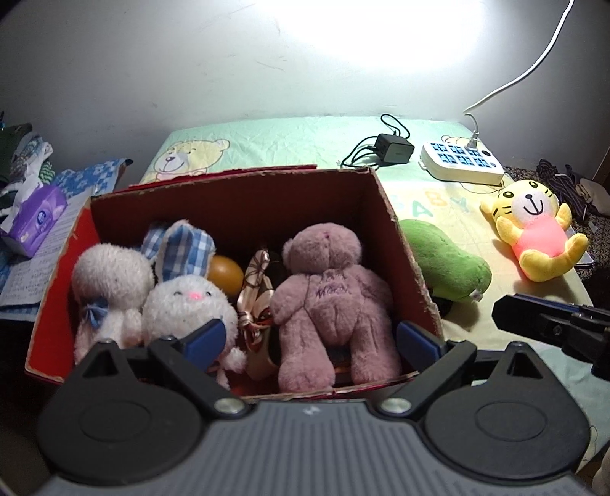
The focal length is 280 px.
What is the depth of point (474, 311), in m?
0.30
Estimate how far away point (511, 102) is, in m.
0.58
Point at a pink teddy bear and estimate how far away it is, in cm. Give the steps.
Pixel: (333, 302)
Edge pixels: (272, 313), (391, 297)
Span in the image = sqrt((391 - 272)^2 + (313 - 297)^2) = 120 px
True span ≈ 9.4 cm
Depth = focal length * true span / span in the image = 280 * 9.4 / 120 = 21.9 cm
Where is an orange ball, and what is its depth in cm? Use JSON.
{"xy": [225, 272], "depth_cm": 26.2}
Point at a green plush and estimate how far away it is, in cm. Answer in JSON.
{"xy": [456, 274], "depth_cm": 27.1}
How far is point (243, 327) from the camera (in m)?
0.24
